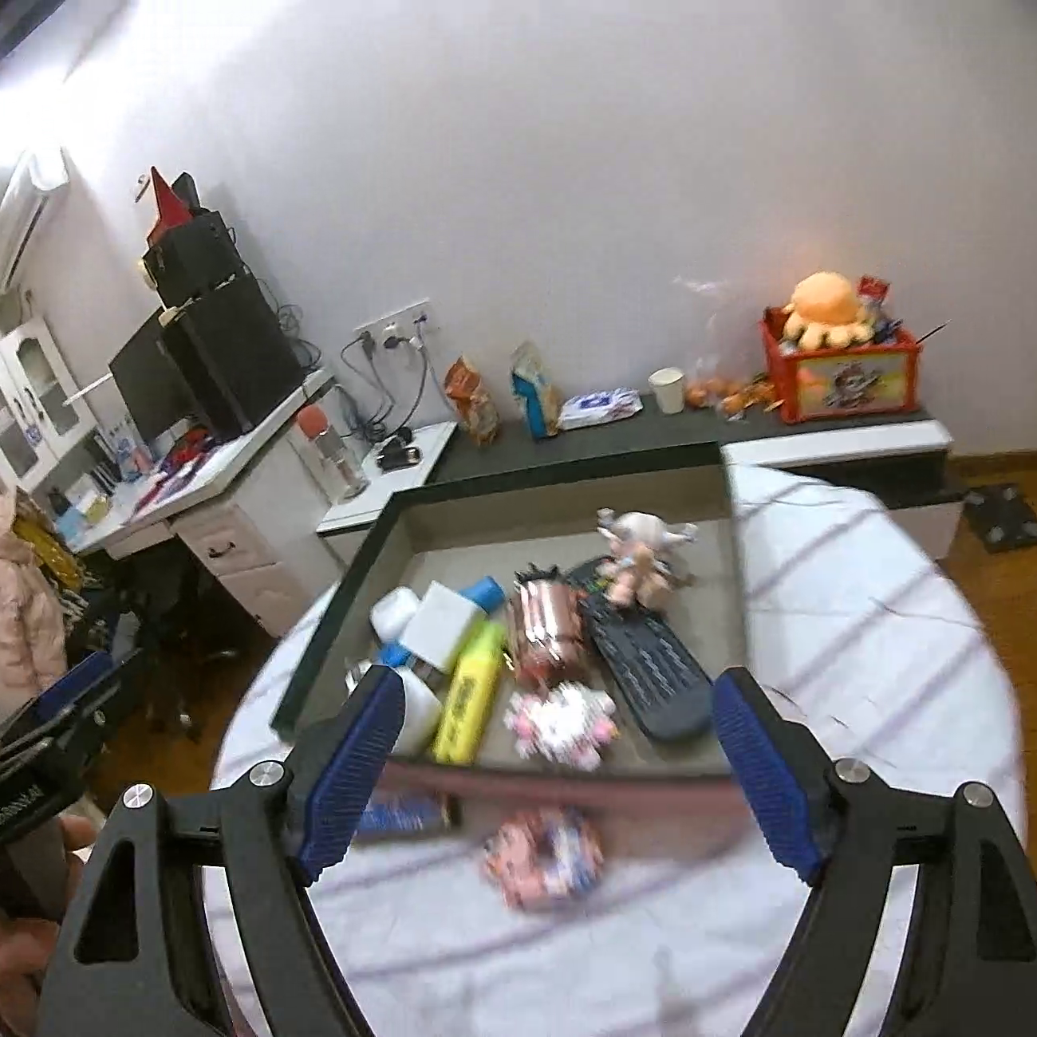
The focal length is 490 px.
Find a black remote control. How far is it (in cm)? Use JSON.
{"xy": [660, 678], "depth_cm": 25.3}
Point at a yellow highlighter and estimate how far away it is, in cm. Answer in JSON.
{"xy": [478, 668], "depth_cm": 29.7}
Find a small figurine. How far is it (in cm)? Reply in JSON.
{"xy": [628, 563], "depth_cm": 29.3}
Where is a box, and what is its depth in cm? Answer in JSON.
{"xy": [864, 380], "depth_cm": 81.9}
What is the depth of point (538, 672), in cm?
26.5
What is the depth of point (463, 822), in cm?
24.4
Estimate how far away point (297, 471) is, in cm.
110.8
